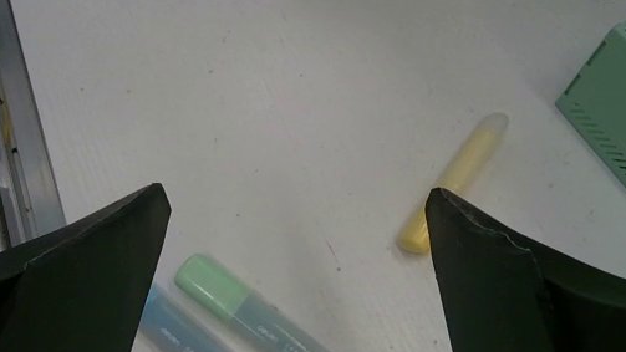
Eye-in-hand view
Input: Placing a thin print of this photo face up on a lightbox and looking down, which side would the lid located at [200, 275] appear on: left or right?
Output: Left.
Input: Which way should the camera turn, left or right, for the lid to leave the frame before whatever is at the centre of the current view does?
Output: Right.
Input: If you trim the photo inward from its left edge, which gets cut off first, the yellow highlighter located at [485, 137] or the green highlighter located at [293, 350]?
Output: The green highlighter.
Input: A robot computes the horizontal offset from the yellow highlighter located at [485, 137] to the green highlighter located at [293, 350] in image pixels, with x increasing rightward. Is that offset positive or negative?
Output: Negative.
